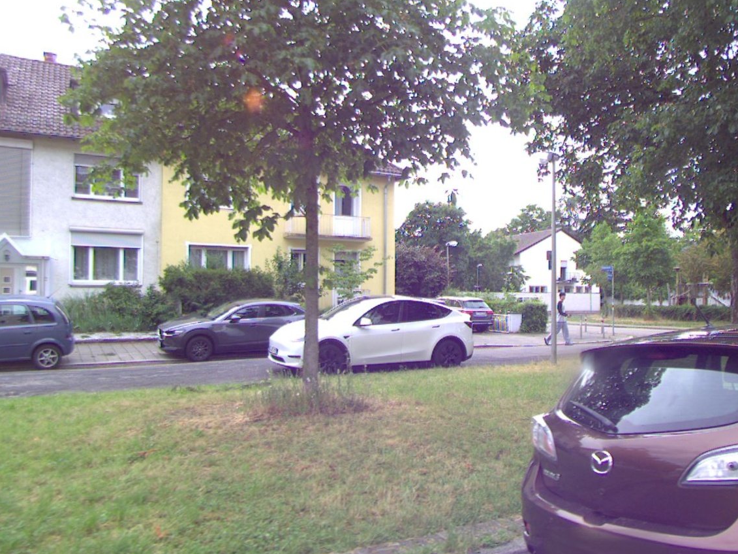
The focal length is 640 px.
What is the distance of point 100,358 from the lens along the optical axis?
661 inches

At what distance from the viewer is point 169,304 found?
21.8 m

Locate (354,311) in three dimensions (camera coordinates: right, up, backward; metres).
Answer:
(-0.29, -0.69, -13.50)

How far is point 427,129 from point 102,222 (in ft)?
64.1

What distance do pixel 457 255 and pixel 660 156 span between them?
4510 centimetres

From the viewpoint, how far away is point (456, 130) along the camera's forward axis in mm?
7206

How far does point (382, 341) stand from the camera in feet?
44.7

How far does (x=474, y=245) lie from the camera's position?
62.6m

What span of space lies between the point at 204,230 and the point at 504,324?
12795mm

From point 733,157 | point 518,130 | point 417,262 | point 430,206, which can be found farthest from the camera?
point 430,206

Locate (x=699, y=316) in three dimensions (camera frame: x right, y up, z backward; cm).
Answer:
(2048, -234, -3856)

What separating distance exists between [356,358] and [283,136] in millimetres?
6251

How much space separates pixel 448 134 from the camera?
7.44 metres

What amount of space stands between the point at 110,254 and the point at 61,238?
1.75 m

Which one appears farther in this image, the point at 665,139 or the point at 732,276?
the point at 732,276

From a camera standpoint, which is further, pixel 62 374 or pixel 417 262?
pixel 417 262

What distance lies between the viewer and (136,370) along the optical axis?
1391 centimetres

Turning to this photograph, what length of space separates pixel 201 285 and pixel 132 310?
2.37 metres

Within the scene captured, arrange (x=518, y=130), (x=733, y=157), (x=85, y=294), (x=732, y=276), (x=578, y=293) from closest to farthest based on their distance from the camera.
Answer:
(x=518, y=130) → (x=733, y=157) → (x=732, y=276) → (x=85, y=294) → (x=578, y=293)

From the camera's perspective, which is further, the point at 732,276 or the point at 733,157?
the point at 732,276

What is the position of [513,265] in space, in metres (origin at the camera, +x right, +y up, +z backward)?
(14.42, 1.12, -63.22)

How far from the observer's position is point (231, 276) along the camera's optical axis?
849 inches

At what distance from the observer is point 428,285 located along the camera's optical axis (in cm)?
3733
